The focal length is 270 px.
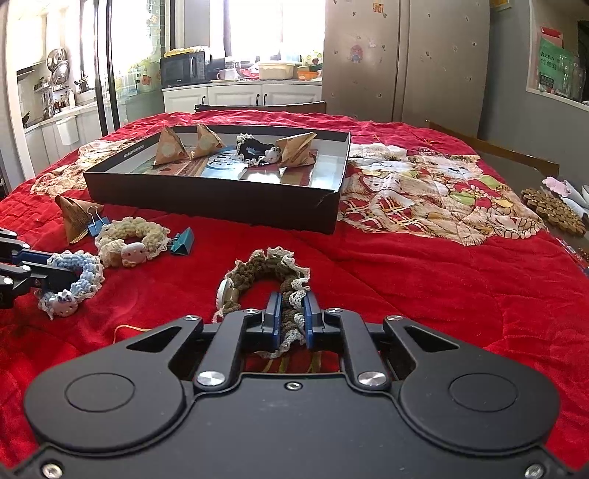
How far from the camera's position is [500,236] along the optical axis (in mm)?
237

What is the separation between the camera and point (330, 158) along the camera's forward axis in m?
0.380

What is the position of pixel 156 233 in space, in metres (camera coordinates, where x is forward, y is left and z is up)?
(0.212, 0.115, -0.001)

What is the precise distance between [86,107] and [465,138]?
2.989 metres

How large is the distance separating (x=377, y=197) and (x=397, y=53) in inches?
51.04

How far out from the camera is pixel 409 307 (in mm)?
168

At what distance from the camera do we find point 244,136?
0.363m

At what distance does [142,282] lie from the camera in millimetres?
182

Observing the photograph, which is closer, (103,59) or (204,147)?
(204,147)

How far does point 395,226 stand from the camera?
0.248 m

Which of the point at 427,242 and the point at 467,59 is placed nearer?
the point at 427,242

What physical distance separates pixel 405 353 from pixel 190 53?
2.307 m

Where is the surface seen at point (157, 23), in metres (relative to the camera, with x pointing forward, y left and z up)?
(1.678, 1.193, 1.847)

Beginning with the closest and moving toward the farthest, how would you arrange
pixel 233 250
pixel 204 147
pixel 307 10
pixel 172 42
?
pixel 233 250, pixel 204 147, pixel 307 10, pixel 172 42

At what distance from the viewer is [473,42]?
947mm

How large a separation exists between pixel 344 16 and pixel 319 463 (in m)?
1.576

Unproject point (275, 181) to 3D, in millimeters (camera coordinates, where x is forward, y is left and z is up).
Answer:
(316, 20, 58)

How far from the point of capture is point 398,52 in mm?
1118

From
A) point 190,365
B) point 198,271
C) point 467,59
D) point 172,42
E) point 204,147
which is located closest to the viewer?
point 190,365

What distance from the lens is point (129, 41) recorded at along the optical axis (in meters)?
1.504

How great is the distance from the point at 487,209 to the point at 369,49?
126.8 cm

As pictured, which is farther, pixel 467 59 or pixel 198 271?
pixel 467 59

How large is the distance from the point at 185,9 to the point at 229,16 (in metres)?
0.456
